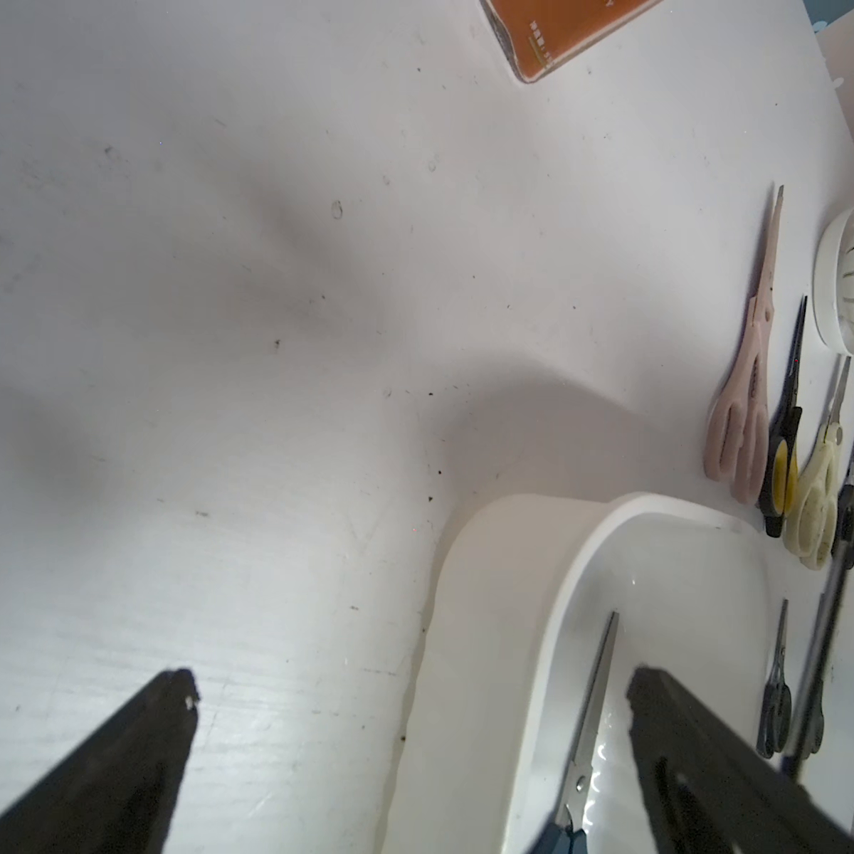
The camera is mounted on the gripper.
How far must you still advance to be level with the scissors at x=737, y=422 (mm)? Reply in plain English. The scissors at x=737, y=422 is 223 millimeters ahead.
Estimate how far the scissors at x=737, y=422 sits to the left or right of the gripper tips. Answer in mm. Reply in plain English. Roughly 217 millimeters right.
